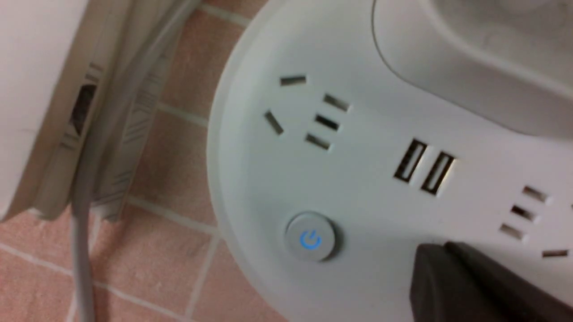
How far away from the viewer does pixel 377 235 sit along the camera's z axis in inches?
4.87

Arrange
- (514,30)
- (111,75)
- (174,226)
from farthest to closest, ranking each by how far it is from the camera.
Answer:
(174,226) > (111,75) > (514,30)

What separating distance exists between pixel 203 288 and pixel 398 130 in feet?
0.332

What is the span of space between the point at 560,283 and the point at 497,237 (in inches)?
0.95

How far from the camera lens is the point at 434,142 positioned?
11.8cm

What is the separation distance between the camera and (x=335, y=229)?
0.125m

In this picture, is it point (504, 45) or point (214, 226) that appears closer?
point (504, 45)

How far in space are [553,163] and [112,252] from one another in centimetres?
15.9

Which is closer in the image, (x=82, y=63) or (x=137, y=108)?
(x=82, y=63)

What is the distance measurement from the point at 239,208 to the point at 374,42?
0.064 metres

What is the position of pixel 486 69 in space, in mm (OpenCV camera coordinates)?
(30, -16, 65)

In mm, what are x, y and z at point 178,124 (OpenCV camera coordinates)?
(-44, -17, 154)

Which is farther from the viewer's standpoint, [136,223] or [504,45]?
[136,223]

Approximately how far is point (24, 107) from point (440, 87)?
0.120 meters

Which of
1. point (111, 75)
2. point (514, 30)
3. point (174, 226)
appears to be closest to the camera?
point (514, 30)

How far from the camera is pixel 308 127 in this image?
120mm

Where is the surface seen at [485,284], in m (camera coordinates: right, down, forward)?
(0.041, 0.025, 0.088)

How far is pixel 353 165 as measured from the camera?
12.1cm

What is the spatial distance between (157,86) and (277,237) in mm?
74

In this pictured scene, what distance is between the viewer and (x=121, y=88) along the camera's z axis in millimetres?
144

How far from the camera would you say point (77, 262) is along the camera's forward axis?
16.0 cm

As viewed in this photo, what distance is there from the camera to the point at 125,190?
0.159 meters

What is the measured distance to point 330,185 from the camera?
0.402 feet
